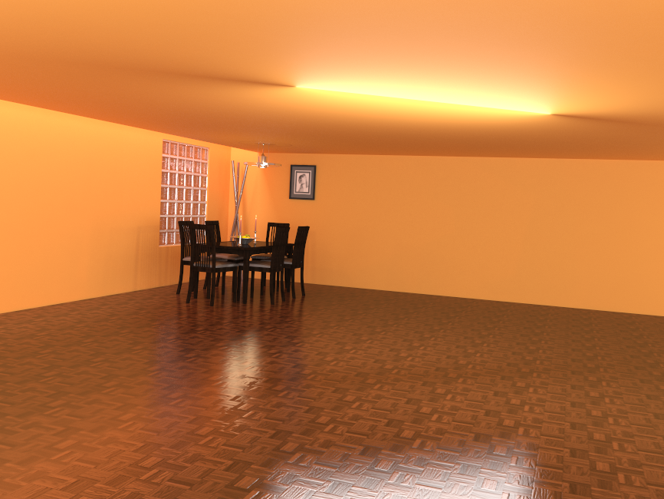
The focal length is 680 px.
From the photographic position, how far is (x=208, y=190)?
8828mm

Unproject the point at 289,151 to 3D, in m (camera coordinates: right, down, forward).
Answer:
(-0.55, -1.26, 8.77)

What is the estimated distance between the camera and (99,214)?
22.3 feet

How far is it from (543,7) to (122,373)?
3016 mm

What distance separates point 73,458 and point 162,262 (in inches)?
213

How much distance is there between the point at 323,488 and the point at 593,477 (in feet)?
3.68

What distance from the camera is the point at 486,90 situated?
12.3 ft

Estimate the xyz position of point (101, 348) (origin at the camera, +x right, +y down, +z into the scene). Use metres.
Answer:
(-1.57, 0.67, 4.60)

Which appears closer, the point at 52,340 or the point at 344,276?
the point at 52,340

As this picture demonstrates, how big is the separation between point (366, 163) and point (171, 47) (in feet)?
19.1

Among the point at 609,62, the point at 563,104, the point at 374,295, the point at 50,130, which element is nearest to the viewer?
the point at 609,62

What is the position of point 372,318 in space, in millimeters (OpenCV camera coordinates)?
(380, 650, 6468)

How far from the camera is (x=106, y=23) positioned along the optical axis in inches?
104

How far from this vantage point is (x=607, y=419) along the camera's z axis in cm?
361

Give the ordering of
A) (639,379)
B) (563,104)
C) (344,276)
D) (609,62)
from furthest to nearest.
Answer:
(344,276) → (639,379) → (563,104) → (609,62)

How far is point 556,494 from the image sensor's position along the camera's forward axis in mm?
2597

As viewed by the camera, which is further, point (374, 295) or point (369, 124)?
point (374, 295)

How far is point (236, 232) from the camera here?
9.37 meters

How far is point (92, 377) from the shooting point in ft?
12.7

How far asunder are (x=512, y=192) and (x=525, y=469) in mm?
5690

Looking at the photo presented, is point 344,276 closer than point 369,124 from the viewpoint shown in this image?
No

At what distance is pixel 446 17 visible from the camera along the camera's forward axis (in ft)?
7.75

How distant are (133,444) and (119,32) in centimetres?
172
